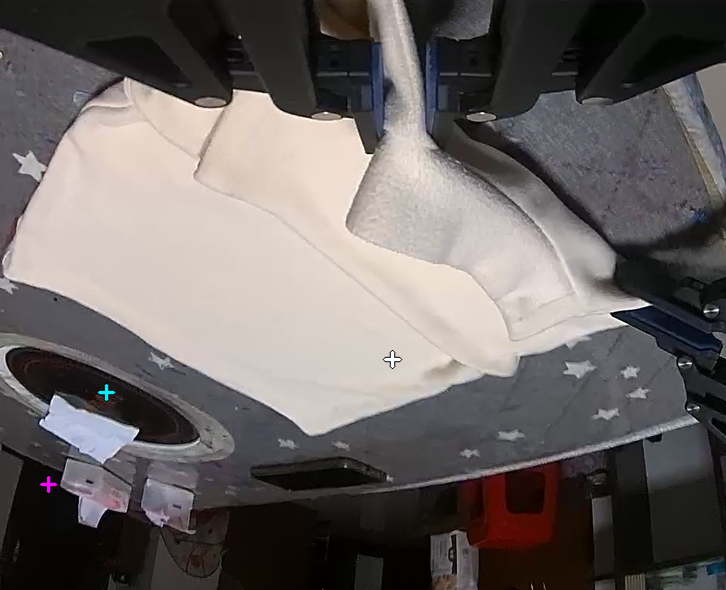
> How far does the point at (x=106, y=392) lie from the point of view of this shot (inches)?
20.1
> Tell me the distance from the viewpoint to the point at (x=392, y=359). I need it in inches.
13.6
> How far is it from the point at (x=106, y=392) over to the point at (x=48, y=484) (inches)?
181.9
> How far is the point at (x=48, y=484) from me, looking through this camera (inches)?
156.9
